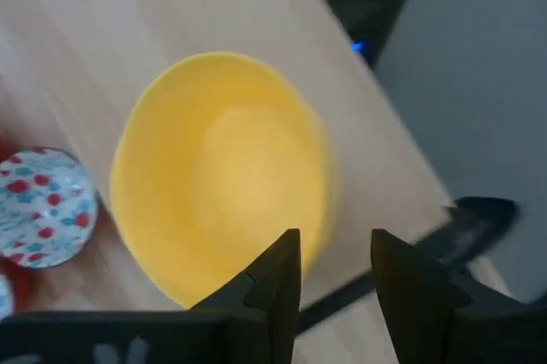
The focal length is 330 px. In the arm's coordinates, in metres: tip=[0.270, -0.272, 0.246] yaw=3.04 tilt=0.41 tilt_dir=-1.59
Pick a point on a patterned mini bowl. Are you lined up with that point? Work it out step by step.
Patterned mini bowl: pixel (37, 200)
Going straight down, the gripper lands at: (327, 221)
Offset right in the picture ≈ -0.317 m
Offset up in the picture ≈ 0.012 m
Picture right, in the arm's axes = (cos(yaw), sin(yaw)) = (cos(3.04), sin(3.04)) = (-0.995, 0.101)
Picture up, in the arm's axes = (-sin(yaw), cos(yaw)) = (-0.101, -0.995)
Move = offset right × picture right + offset up × picture up = -0.317 × (-0.995, 0.101) + 0.012 × (-0.101, -0.995) = (0.314, -0.044) m
New position = tip + move = (0.270, -0.272) + (0.314, -0.044) = (0.584, -0.316) m
Distance to move = √(0.314² + (-0.044)²) = 0.317 m
Lined up (within 0.02 m)? 0.317 ≥ 0.02, so no
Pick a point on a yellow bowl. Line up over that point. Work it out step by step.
Yellow bowl: pixel (223, 181)
Going straight down, the gripper lands at: (327, 221)
Offset right in the picture ≈ -0.059 m
Offset up in the picture ≈ 0.024 m
Picture right, in the arm's axes = (cos(yaw), sin(yaw)) = (cos(3.04), sin(3.04)) = (-0.995, 0.101)
Picture up, in the arm's axes = (-sin(yaw), cos(yaw)) = (-0.101, -0.995)
Move = offset right × picture right + offset up × picture up = -0.059 × (-0.995, 0.101) + 0.024 × (-0.101, -0.995) = (0.056, -0.030) m
New position = tip + move = (0.270, -0.272) + (0.056, -0.030) = (0.326, -0.302) m
Distance to move = √(0.056² + (-0.030)²) = 0.064 m
Lined up to begin with (within 0.02 m)? 0.064 ≥ 0.02, so no
